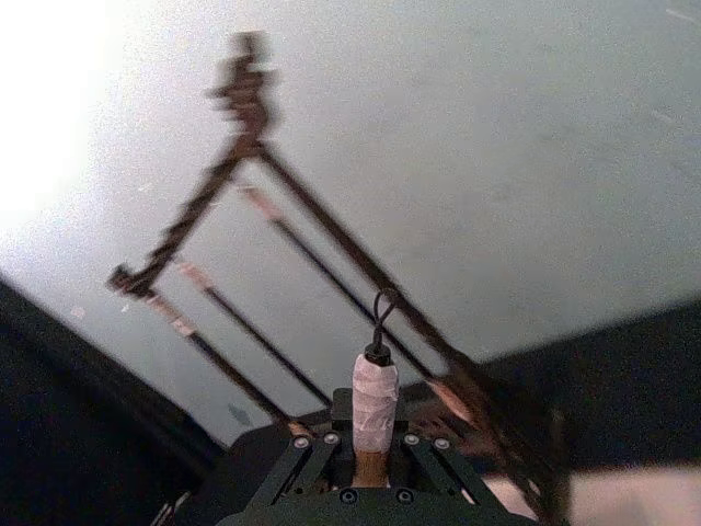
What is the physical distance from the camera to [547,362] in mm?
432

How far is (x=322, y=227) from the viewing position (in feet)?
0.883

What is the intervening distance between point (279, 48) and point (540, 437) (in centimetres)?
38.4

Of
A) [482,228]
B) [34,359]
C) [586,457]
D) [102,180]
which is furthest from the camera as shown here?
[34,359]

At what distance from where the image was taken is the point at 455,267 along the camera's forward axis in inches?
17.77

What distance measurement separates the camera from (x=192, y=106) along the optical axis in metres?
0.461

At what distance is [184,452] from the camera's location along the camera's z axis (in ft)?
3.354

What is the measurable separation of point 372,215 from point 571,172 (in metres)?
0.189

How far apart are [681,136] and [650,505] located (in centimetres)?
24.8

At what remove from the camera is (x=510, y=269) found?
42.4 cm

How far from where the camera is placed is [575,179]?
34.7 centimetres

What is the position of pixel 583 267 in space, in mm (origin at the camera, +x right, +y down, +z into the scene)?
(214, 4, 391)

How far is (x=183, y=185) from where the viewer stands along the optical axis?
0.546m

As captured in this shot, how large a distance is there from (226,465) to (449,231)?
754 mm

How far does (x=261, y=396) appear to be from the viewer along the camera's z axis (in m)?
0.433

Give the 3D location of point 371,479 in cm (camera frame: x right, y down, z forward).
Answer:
(0.8, 7.0, 13.8)

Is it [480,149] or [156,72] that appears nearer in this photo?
[480,149]

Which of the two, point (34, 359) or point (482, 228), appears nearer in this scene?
point (482, 228)

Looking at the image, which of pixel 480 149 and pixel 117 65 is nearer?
pixel 480 149

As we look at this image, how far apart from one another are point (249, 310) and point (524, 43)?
0.510 m

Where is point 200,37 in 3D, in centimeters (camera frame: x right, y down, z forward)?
(-14.0, -21.5, 40.7)

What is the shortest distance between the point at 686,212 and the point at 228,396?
32.35 inches

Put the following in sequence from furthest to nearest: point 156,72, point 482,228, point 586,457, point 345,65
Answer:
1. point 156,72
2. point 482,228
3. point 345,65
4. point 586,457
